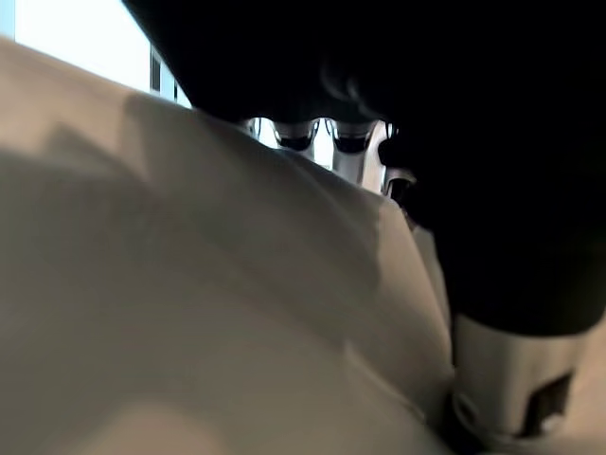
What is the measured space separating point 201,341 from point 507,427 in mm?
79

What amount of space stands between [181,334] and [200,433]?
2.1cm

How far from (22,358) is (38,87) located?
0.079 metres

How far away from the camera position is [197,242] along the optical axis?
8.4 cm

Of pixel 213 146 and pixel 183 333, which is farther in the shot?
pixel 213 146

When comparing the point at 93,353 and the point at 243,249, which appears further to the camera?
the point at 243,249

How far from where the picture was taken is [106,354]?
0.199ft

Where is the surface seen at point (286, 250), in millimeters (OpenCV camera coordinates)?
(-8, 5, 91)

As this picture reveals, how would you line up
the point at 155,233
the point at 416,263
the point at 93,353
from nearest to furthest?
1. the point at 93,353
2. the point at 155,233
3. the point at 416,263

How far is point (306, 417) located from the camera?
6.7cm

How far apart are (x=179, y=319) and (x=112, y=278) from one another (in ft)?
0.064

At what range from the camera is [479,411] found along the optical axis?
0.246ft

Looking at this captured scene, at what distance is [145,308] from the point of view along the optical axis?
6.8cm

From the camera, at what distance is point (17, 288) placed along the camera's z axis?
0.207 ft

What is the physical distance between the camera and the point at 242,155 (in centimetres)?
10.3

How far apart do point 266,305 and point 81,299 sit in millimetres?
43

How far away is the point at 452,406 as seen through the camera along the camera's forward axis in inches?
3.27

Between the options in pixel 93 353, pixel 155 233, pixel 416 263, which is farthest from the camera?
pixel 416 263

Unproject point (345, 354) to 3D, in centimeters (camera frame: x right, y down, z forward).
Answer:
(1.0, 3.3, 8.1)

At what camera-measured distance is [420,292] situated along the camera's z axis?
103 mm

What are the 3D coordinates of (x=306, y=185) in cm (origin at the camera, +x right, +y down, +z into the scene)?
(-0.2, -1.9, 10.6)

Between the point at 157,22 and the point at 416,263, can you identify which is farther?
the point at 416,263

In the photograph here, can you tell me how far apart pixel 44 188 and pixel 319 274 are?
8.0 cm
